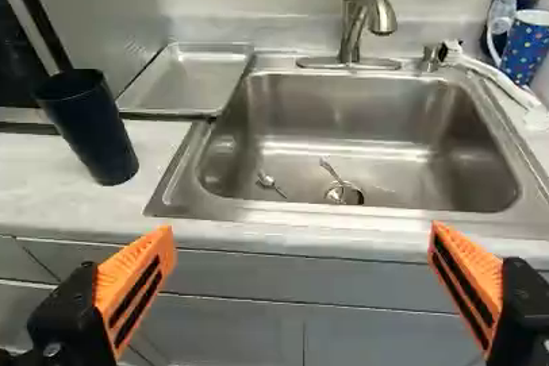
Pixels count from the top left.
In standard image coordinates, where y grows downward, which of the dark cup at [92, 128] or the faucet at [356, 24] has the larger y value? the dark cup
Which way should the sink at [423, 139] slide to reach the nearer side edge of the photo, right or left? right
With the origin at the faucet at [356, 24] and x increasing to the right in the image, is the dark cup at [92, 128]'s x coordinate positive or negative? negative
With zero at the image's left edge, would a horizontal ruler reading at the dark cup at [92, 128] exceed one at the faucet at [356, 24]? no
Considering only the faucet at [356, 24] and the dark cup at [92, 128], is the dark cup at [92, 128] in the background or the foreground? the foreground
